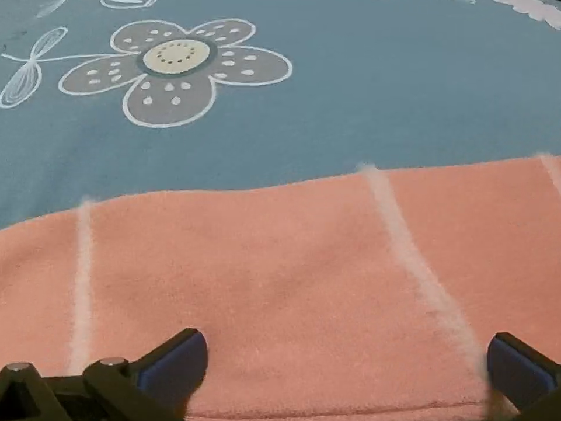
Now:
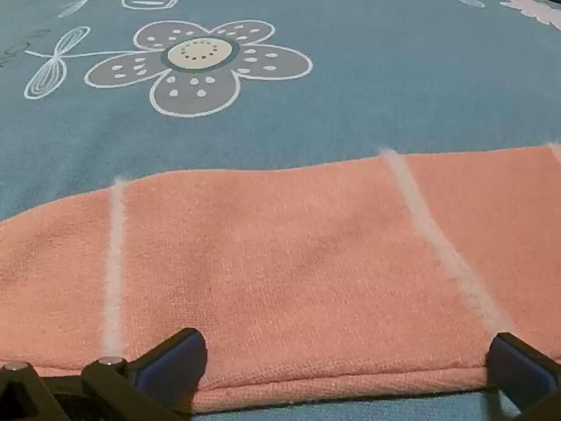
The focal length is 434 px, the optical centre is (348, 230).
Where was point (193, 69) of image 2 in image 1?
[169, 74]
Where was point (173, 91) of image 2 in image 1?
[147, 99]
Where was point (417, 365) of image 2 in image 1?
[393, 406]
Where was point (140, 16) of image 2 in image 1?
[118, 15]
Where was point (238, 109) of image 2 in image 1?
[213, 119]
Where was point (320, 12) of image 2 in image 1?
[304, 10]
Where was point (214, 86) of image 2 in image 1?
[189, 93]
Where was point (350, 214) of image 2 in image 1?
[326, 240]
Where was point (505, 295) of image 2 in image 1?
[488, 328]
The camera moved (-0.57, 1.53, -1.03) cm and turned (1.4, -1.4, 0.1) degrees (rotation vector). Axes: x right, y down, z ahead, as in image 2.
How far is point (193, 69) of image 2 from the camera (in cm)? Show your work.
In image 1: (169, 74)
Lens distortion: too large to triangulate
Depth by eye ~ 28.4 cm
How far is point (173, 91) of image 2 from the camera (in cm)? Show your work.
In image 1: (147, 99)
Lens distortion: too large to triangulate
Depth by eye ~ 26.0 cm
